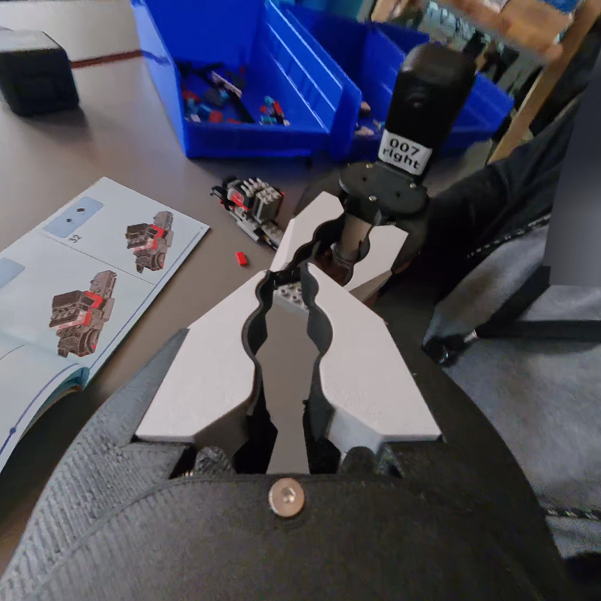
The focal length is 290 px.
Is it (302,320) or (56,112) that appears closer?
(302,320)

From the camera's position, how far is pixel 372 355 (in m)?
0.086

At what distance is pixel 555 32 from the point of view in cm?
117.6

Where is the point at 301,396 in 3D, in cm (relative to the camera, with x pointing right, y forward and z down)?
(0.0, 25.5, 8.5)

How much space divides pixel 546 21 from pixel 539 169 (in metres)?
1.393

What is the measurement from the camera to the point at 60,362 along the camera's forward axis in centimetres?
18.0

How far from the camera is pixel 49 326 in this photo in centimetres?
21.3

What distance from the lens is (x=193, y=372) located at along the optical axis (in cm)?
7.7

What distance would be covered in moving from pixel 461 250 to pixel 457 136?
326mm

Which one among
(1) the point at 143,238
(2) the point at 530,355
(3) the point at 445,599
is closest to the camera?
(3) the point at 445,599

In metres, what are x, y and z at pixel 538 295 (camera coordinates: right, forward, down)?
(0.211, 0.269, -0.004)

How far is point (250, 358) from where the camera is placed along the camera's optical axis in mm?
82

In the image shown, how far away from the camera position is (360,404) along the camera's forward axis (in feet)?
0.233

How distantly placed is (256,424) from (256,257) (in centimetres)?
17.3

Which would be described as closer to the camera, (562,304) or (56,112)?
(562,304)

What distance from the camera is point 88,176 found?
299 millimetres

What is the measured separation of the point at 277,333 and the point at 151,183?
8.95 inches

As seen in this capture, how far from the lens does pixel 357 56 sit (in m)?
0.613

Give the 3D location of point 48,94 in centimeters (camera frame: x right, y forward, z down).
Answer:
(-28.5, 31.3, -23.2)

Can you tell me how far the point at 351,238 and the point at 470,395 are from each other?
0.180 meters

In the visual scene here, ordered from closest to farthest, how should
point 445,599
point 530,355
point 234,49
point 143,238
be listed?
point 445,599 → point 530,355 → point 143,238 → point 234,49

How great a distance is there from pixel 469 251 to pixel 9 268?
19.32 inches

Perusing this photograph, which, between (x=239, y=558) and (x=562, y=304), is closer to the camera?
(x=239, y=558)
